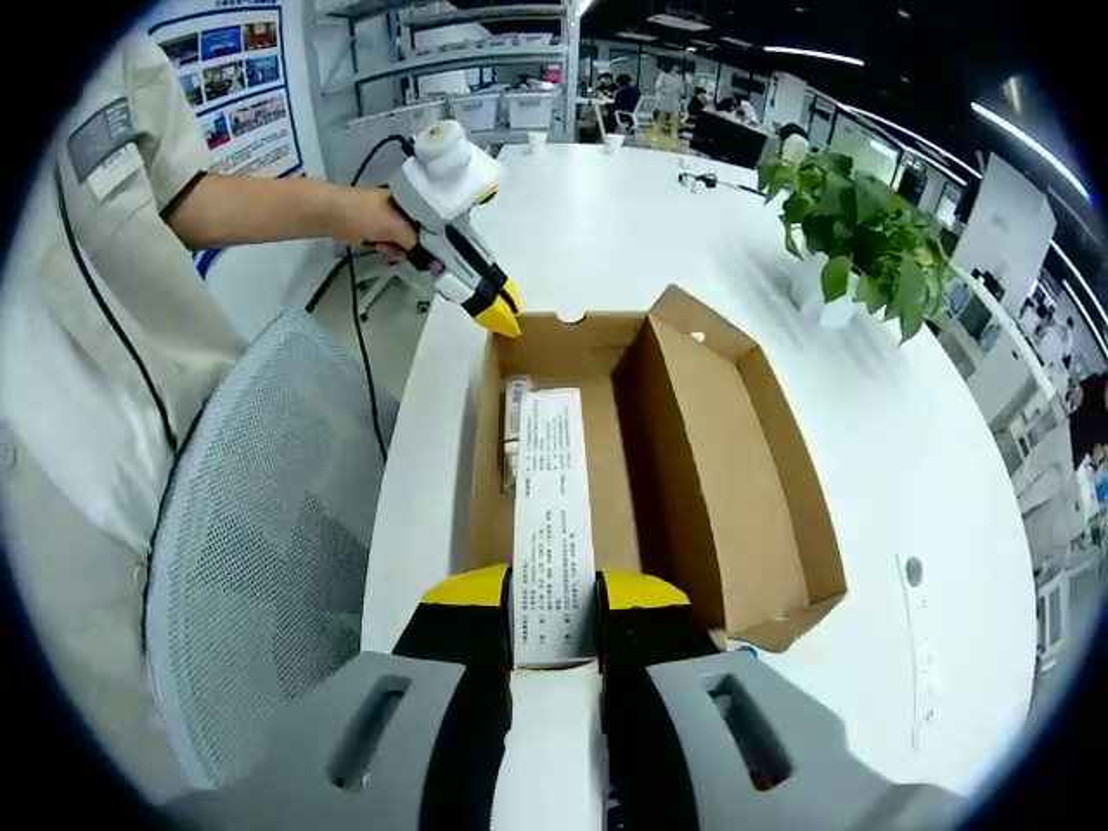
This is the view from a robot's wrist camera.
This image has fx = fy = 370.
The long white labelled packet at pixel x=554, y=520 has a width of 1.0 inches.
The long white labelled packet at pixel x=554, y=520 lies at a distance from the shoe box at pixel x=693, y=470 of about 6.2 inches.
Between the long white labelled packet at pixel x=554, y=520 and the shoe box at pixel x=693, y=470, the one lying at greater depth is the shoe box.
